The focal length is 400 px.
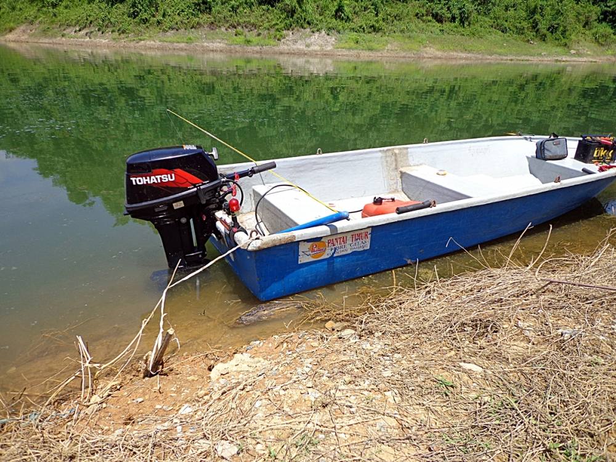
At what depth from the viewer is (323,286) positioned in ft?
14.2

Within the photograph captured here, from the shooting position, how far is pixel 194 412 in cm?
241

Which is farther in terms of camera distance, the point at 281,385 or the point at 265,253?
the point at 265,253

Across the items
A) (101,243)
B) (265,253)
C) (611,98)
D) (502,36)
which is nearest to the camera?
(265,253)

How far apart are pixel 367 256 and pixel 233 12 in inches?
1234

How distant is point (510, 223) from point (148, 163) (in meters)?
4.50

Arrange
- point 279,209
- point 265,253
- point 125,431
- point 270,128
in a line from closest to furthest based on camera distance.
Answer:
point 125,431 < point 265,253 < point 279,209 < point 270,128

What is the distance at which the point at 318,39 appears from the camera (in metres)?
30.0

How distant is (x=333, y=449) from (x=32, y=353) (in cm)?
279

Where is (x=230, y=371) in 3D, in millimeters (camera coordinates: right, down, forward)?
(-568, 1026, 2930)

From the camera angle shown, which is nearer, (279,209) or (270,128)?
(279,209)

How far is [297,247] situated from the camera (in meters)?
3.72

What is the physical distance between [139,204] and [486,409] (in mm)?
3041

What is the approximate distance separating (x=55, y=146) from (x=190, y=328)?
714 centimetres

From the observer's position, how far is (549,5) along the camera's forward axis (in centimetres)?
3591

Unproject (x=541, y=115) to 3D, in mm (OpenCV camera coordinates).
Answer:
(8177, -4040, 14055)

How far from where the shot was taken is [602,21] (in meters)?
37.3

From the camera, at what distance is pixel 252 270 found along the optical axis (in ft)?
12.2

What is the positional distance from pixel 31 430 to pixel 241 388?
1.19m

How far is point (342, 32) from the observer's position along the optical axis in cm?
3056

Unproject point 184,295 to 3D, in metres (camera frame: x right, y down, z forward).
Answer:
(-1.28, 0.67, 4.16)

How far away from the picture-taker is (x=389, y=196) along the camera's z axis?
6.03 metres
